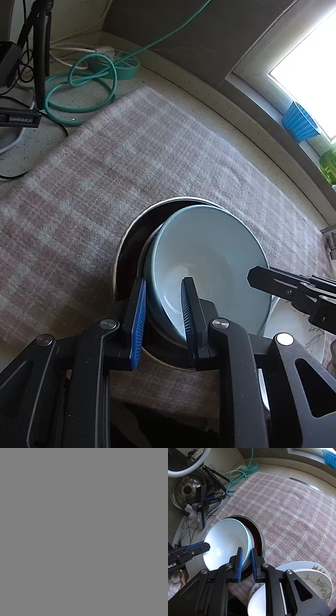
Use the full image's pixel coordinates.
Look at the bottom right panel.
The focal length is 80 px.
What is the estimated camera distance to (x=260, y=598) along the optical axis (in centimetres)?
11.7

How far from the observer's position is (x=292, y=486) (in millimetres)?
214

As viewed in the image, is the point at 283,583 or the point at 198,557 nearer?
the point at 283,583

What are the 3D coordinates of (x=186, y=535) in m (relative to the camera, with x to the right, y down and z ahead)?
(-0.481, 0.028, 0.445)

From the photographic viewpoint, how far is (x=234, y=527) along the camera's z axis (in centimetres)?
15.7

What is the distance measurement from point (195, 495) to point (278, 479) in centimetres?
55.1

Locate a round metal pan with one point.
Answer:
(259, 537)

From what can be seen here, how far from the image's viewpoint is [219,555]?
15.9cm

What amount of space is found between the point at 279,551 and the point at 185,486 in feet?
2.22

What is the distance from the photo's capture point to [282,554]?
0.17 meters

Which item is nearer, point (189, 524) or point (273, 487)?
point (273, 487)

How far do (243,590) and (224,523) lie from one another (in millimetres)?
187

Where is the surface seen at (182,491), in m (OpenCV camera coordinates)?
(-0.503, -0.299, 0.360)

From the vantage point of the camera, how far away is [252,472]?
359 mm

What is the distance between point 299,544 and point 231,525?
0.515 ft

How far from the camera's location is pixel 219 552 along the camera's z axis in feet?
0.53

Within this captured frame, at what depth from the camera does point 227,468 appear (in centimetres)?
39.2

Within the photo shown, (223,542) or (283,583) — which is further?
(223,542)
